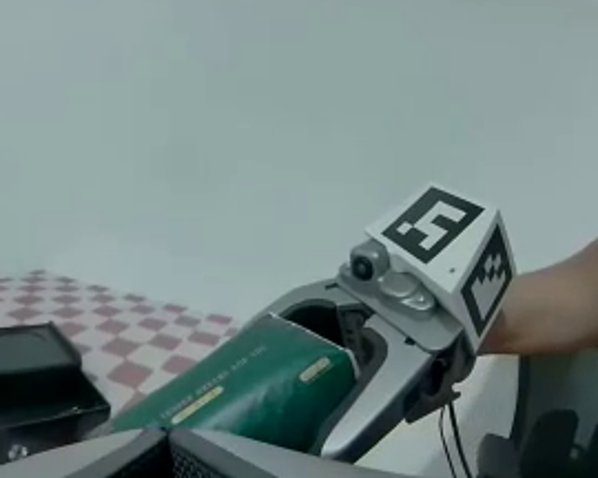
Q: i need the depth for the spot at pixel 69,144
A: 93.3 cm
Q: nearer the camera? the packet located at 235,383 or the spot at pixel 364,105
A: The packet located at 235,383
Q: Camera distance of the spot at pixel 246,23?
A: 94.9 cm
